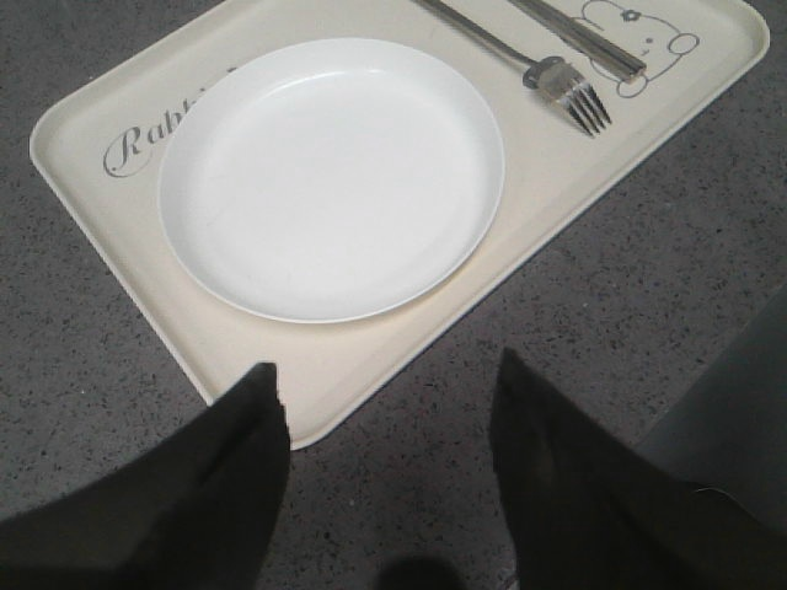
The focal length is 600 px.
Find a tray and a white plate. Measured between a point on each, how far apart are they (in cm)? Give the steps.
Tray: pixel (96, 144), depth ≈ 36.8 cm
White plate: pixel (332, 178), depth ≈ 33.8 cm
Offset across the image ≈ 14.8 cm
Depth offset = 36.8 - 33.8 = 3.0 cm
Distance = √(offset across the image² + depth offset²) = √(14.8² + 3.0²) = 15.1 cm
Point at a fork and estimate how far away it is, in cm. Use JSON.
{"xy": [558, 82], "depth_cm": 34.0}
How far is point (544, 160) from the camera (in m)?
0.33
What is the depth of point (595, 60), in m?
0.36
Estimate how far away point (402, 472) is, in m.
0.26
